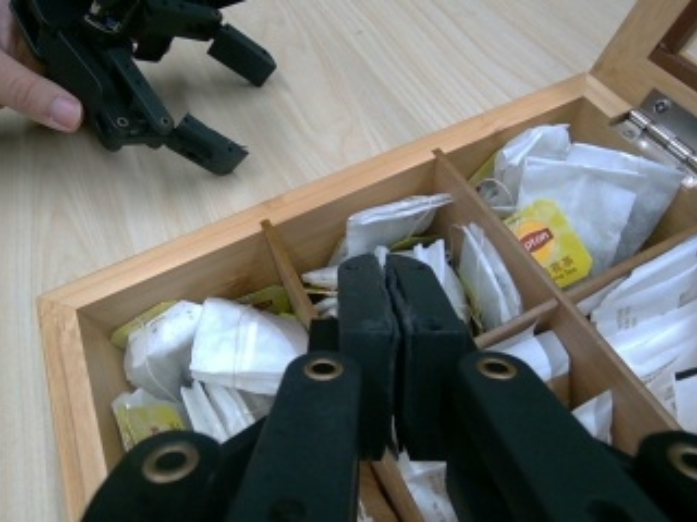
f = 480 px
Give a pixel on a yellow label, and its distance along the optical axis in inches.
<554, 238>, 7 inches
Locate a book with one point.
No book in view.
